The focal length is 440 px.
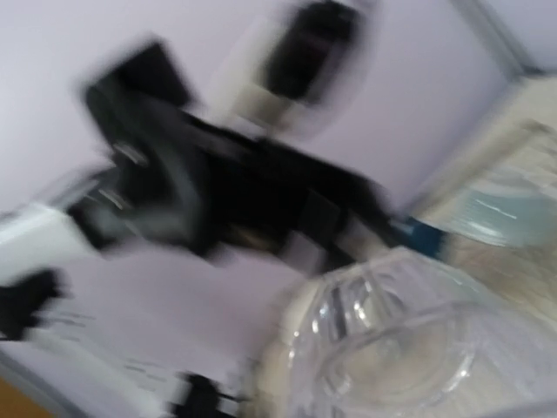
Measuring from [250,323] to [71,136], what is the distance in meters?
0.441

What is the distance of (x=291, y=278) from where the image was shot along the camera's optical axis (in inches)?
30.46

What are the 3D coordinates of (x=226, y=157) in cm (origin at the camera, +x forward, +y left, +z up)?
(23.5, 2.5, 2.8)

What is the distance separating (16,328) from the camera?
0.450 m

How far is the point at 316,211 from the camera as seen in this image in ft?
0.823

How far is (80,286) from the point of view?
2.367ft

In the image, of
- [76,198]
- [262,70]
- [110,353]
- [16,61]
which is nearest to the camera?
[262,70]

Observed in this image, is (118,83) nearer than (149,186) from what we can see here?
No

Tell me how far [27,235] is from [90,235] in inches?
3.41

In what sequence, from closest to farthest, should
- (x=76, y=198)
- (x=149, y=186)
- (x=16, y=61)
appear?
(x=149, y=186)
(x=76, y=198)
(x=16, y=61)

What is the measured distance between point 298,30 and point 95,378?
480mm

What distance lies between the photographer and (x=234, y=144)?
240 millimetres

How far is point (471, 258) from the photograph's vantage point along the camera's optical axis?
530 millimetres

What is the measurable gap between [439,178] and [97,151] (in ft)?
1.887

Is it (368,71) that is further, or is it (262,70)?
(368,71)

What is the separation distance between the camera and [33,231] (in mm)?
367

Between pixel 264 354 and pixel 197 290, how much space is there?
0.541 ft

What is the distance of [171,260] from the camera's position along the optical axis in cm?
73.6

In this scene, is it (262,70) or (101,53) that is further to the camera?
(101,53)

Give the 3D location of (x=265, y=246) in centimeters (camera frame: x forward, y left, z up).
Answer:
(25.2, 0.5, -2.1)

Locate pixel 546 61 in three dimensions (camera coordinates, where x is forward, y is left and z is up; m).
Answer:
(0.701, -0.488, 0.265)

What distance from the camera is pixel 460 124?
776 mm

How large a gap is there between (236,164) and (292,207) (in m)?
0.041
